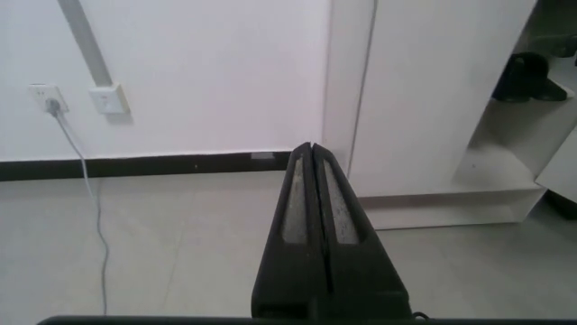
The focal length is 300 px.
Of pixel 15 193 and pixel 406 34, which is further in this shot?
pixel 15 193

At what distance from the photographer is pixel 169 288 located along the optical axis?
1.898 feet

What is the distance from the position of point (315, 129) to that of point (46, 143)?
2.200ft

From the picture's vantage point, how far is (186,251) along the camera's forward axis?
2.089 feet

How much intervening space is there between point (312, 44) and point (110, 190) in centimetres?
61.9

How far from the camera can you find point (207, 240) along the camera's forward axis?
0.657 m

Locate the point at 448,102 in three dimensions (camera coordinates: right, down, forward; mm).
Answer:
(264, -105, 467)

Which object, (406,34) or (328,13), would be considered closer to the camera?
(406,34)

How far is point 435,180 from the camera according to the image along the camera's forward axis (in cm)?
58.2

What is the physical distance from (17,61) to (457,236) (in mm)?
1032

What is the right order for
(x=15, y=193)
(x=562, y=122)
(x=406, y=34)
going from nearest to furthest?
(x=406, y=34)
(x=562, y=122)
(x=15, y=193)

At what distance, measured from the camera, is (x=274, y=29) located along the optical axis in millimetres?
599

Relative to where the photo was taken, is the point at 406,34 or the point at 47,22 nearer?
the point at 406,34

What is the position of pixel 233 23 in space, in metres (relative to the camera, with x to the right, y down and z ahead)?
(-0.103, -0.290, 0.589)

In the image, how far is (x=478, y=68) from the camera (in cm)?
43.4

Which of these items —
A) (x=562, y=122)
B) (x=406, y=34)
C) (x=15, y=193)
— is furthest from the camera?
(x=15, y=193)

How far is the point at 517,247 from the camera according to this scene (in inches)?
25.68

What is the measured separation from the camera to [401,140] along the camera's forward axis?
50.8 centimetres

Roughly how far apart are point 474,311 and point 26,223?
38.95 inches

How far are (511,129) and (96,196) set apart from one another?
1025 mm

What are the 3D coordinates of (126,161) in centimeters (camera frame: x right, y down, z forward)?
(-41.0, -1.6, 75.6)

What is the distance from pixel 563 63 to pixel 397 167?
37.7 centimetres

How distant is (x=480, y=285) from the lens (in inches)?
23.03
